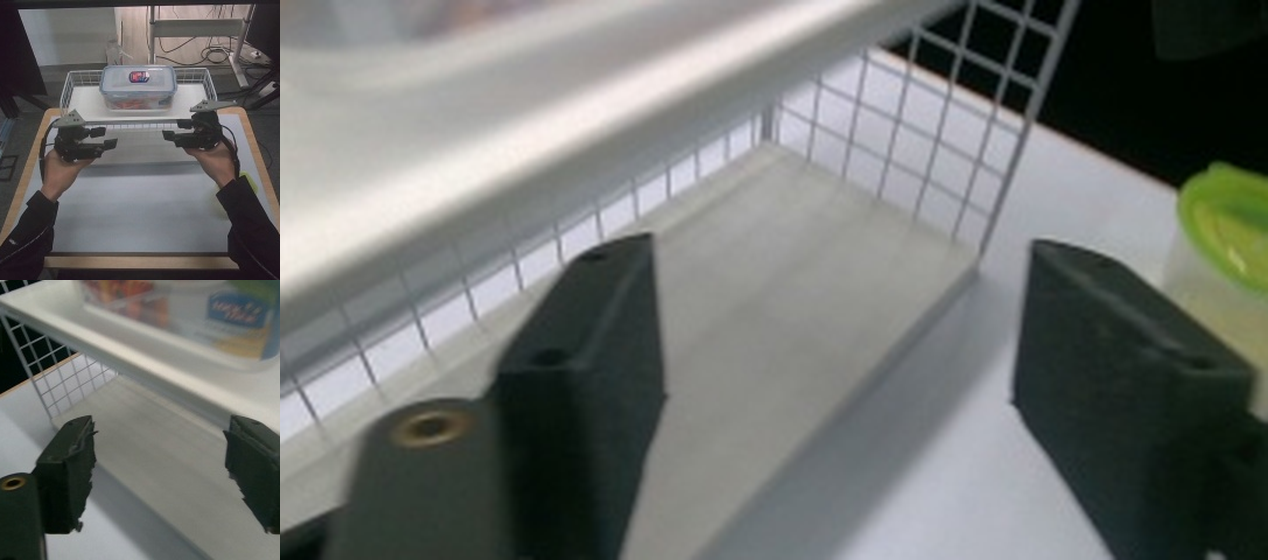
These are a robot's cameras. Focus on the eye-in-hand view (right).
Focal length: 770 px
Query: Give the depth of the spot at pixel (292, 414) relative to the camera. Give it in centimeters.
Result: 31 cm
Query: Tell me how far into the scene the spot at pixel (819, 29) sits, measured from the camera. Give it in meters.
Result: 0.18 m
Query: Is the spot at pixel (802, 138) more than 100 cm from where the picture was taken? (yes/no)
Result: No
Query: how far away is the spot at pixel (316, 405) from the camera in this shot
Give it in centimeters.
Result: 32 cm
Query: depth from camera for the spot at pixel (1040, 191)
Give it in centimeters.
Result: 49 cm
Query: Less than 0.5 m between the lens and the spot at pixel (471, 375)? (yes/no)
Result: Yes
